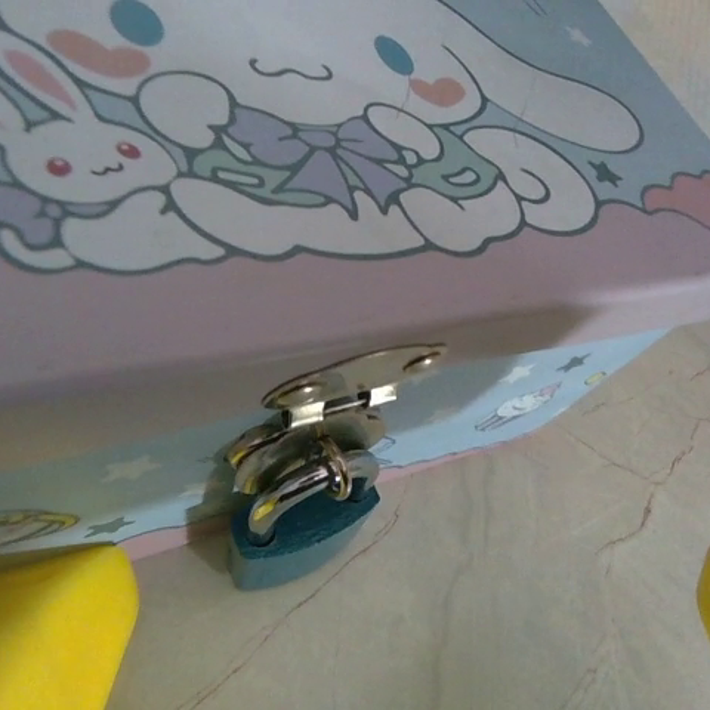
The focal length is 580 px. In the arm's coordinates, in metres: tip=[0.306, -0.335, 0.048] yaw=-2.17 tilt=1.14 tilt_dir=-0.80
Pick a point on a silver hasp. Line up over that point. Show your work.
Silver hasp: pixel (354, 382)
Where the gripper would land: (358, 614)
Offset right in the picture ≈ -0.022 m
Offset up in the picture ≈ 0.013 m
Picture right, in the arm's axes = (cos(yaw), sin(yaw)) = (cos(-2.17), sin(-2.17)) = (-0.564, -0.826)
Picture up, in the arm's axes = (-sin(yaw), cos(yaw)) = (0.826, -0.564)
Move = offset right × picture right + offset up × picture up = -0.022 × (-0.564, -0.826) + 0.013 × (0.826, -0.564) = (0.023, 0.011) m
Goal = tip + move = (0.306, -0.335) + (0.023, 0.011) = (0.329, -0.324) m
Length of the move = √(0.023² + 0.011²) = 0.025 m
Lined up to begin with (within 0.02 m)? 0.025 ≥ 0.02, so no
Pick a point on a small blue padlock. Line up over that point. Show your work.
Small blue padlock: pixel (302, 531)
Where the gripper would land: (358, 614)
Offset right in the picture ≈ -0.018 m
Offset up in the picture ≈ 0.007 m
Picture right, in the arm's axes = (cos(yaw), sin(yaw)) = (cos(-2.17), sin(-2.17)) = (-0.564, -0.826)
Picture up, in the arm's axes = (-sin(yaw), cos(yaw)) = (0.826, -0.564)
Move = offset right × picture right + offset up × picture up = -0.018 × (-0.564, -0.826) + 0.007 × (0.826, -0.564) = (0.016, 0.011) m
Goal = tip + move = (0.306, -0.335) + (0.016, 0.011) = (0.322, -0.324) m
Length of the move = √(0.016² + 0.011²) = 0.019 m
Lined up to begin with (within 0.02 m)? 0.019 < 0.02, so yes
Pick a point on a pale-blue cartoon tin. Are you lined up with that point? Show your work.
Pale-blue cartoon tin: pixel (391, 296)
Where the gripper would land: (358, 614)
Offset right in the picture ≈ -0.022 m, ignoring height (the point only appears right of the landing spot because of the viewpoint)
Offset up in the picture ≈ 0.016 m
Picture right, in the arm's axes = (cos(yaw), sin(yaw)) = (cos(-2.17), sin(-2.17)) = (-0.564, -0.826)
Picture up, in the arm's axes = (-sin(yaw), cos(yaw)) = (0.826, -0.564)
Move = offset right × picture right + offset up × picture up = -0.022 × (-0.564, -0.826) + 0.016 × (0.826, -0.564) = (0.026, 0.009) m
Goal = tip + move = (0.306, -0.335) + (0.026, 0.009) = (0.332, -0.326) m
Length of the move = √(0.026² + 0.009²) = 0.028 m
Lined up (within 0.02 m)? 0.028 ≥ 0.02, so no
